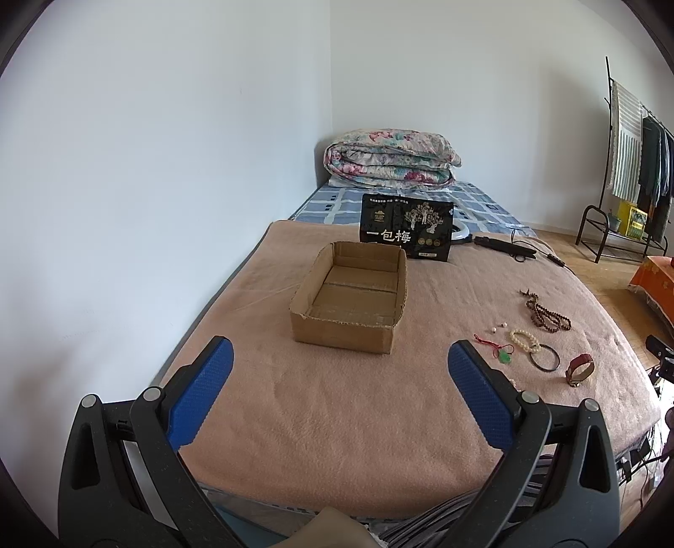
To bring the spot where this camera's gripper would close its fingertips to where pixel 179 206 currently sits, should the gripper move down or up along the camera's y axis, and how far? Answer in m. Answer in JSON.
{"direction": "up", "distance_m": 0.140}

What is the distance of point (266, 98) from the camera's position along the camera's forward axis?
2.110ft

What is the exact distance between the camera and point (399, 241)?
0.64 m

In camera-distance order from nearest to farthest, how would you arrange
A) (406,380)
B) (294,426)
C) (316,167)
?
(294,426), (406,380), (316,167)

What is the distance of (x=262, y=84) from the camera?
1.973 feet

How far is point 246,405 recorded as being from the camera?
301mm

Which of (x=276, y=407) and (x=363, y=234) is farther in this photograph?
(x=363, y=234)

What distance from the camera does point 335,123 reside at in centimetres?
163.4

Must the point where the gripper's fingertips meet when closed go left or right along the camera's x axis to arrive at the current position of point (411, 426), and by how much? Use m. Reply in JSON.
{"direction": "right", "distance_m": 0.093}

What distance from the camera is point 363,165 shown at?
1.30 m

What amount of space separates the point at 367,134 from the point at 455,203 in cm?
57.4

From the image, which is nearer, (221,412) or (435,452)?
(435,452)

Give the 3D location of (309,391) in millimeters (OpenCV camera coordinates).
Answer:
(-39, 172, 327)

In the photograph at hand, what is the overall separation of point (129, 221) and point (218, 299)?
0.853 ft

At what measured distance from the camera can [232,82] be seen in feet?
1.51

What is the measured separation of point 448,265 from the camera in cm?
61.1

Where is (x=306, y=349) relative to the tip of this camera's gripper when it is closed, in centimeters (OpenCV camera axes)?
(-4.8, 9.7, 26.4)

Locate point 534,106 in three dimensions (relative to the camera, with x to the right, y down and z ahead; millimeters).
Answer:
(1499, -1219, 1260)

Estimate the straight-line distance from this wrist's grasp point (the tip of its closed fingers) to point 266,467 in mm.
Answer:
233

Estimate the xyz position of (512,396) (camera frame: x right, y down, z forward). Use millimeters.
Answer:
(60, 44, 65)

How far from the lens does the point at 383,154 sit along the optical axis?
126.6 cm

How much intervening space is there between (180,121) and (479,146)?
6.155ft

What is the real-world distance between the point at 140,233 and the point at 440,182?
54.15 inches

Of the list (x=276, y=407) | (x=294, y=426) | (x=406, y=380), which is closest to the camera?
(x=294, y=426)

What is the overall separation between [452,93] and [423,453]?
6.434 ft

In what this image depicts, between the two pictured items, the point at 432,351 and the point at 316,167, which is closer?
the point at 432,351

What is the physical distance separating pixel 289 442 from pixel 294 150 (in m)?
0.98
